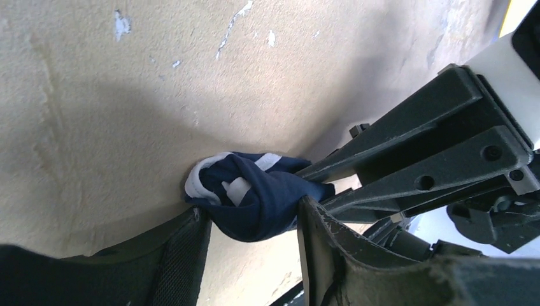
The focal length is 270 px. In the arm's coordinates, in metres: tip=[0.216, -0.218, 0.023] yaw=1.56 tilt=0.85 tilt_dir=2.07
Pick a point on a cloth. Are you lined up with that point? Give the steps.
Cloth: pixel (244, 186)
Where the gripper would land if lowered vertically: (259, 201)
Offset right in the image ≈ -0.010 m
Offset up in the image ≈ 0.015 m
Image right, in the arm's axes = (cos(yaw), sin(yaw)) = (cos(1.56), sin(1.56)) = (0.011, 1.000)
Image up, in the arm's axes = (-sin(yaw), cos(yaw)) = (-1.000, 0.011)
Move = offset right · image right + offset up · image up = -0.010 · (0.011, 1.000) + 0.015 · (-1.000, 0.011) = (-0.015, -0.010) m
New position = tip + move = (0.216, -0.218) + (-0.015, -0.010) = (0.201, -0.228) m
Distance to move = √((-0.015)² + (-0.010)²) = 0.018 m
Lined up (within 0.02 m)? 0.018 < 0.02, so yes
